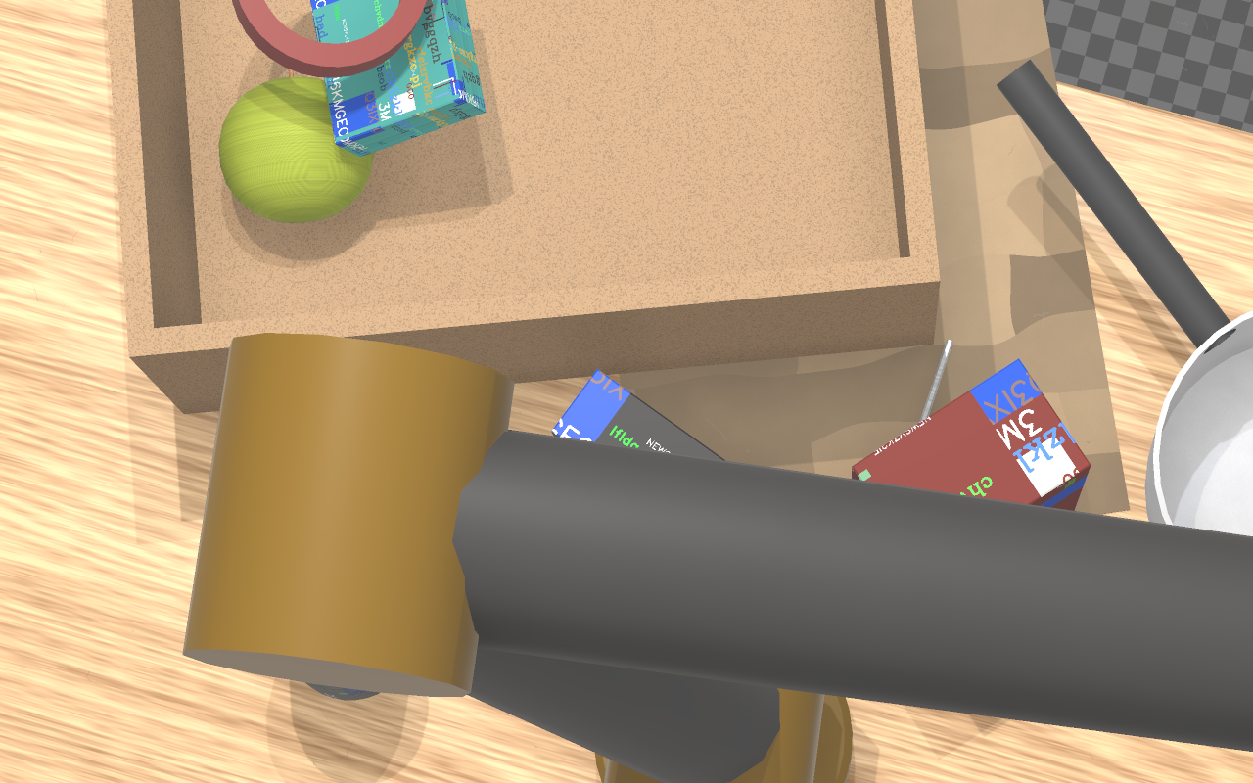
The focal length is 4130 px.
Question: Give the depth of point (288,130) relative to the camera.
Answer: 2.14 m.

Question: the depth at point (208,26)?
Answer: 2.23 m.

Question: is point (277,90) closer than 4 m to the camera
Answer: Yep.

